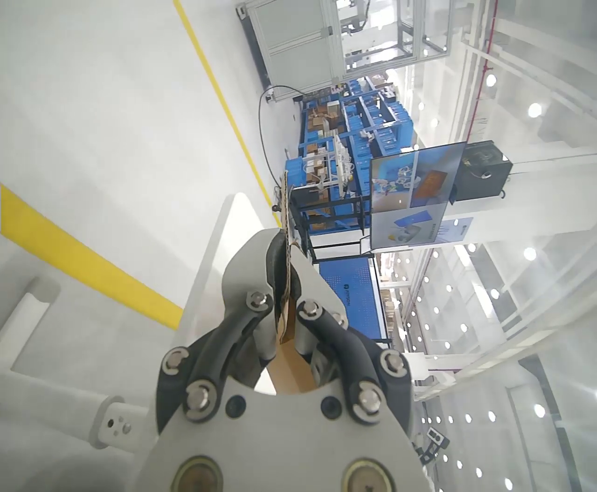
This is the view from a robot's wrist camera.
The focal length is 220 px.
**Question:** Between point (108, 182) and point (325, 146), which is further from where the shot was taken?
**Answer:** point (325, 146)

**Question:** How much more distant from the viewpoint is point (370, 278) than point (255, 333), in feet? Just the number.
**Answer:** 12.1

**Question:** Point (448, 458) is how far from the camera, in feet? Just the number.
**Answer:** 17.9

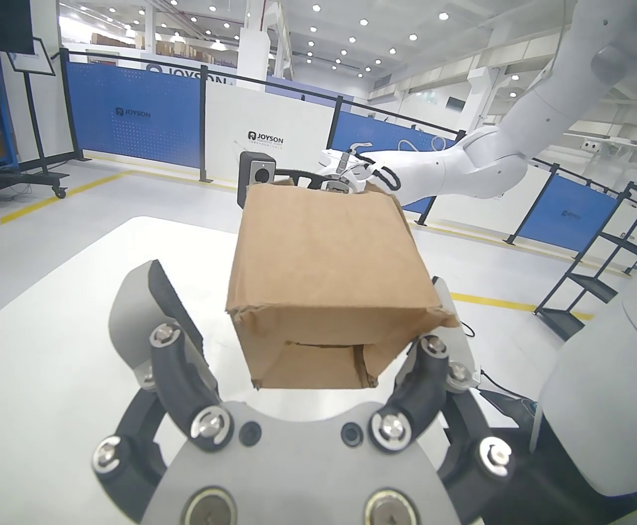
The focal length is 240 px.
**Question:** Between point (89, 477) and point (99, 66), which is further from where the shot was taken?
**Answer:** point (99, 66)

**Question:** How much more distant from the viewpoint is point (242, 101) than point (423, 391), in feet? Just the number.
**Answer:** 7.7

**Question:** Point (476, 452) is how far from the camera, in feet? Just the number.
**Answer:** 0.2

